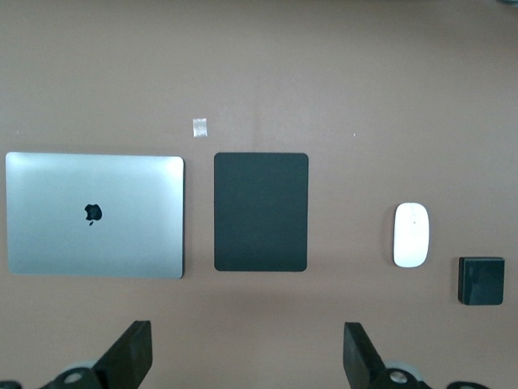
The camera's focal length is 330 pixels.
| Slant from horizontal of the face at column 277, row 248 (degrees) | 0 |
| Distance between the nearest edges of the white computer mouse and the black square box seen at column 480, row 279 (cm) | 6.5 |
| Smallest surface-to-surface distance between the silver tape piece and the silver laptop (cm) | 4.2 |
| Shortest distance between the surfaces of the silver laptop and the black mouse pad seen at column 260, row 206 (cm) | 5.1 |
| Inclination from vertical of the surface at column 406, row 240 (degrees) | 85 |
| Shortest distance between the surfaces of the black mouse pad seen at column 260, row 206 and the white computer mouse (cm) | 14.7 |
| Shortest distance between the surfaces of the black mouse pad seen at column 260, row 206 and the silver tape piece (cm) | 3.6 |
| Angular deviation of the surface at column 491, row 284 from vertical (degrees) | 90 |
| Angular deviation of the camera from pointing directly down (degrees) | 2 |
